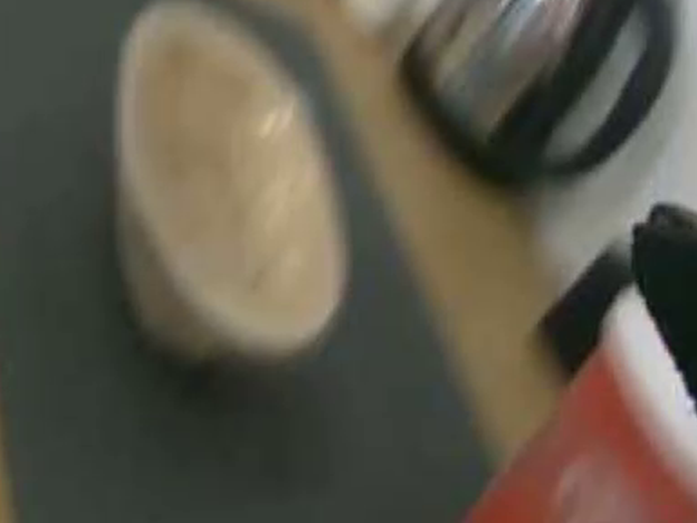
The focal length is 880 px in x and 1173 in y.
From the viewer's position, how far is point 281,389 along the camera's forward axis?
1.729ft

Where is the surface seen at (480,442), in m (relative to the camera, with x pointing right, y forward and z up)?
(0.090, 0.654, -0.096)

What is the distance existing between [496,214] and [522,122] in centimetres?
7.5

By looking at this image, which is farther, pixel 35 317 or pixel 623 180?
pixel 623 180

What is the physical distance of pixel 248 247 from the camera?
20.90 inches

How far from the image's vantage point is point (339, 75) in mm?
833

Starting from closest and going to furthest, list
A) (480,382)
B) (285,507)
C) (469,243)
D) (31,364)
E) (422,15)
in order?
1. (31,364)
2. (285,507)
3. (480,382)
4. (469,243)
5. (422,15)

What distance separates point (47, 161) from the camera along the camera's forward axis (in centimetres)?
48.3

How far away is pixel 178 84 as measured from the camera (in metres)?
0.54

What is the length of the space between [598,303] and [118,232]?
45.7 cm

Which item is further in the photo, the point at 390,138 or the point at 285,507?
the point at 390,138

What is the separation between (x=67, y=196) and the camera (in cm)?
48.1

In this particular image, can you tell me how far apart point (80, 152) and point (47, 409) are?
6.07 inches

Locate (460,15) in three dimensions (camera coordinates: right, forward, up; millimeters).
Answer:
(105, 878, 180)

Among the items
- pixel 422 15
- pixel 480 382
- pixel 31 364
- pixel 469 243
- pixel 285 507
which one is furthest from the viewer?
pixel 422 15

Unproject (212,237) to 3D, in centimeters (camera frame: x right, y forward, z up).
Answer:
(-8.3, 52.7, 1.1)

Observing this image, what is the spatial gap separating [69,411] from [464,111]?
0.56m

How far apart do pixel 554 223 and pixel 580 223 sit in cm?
2.8

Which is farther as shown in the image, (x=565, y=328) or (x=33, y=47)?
(x=565, y=328)

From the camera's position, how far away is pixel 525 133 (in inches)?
35.06

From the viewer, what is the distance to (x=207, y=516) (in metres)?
0.43

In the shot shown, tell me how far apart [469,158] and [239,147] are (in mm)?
391

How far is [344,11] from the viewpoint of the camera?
0.93 metres
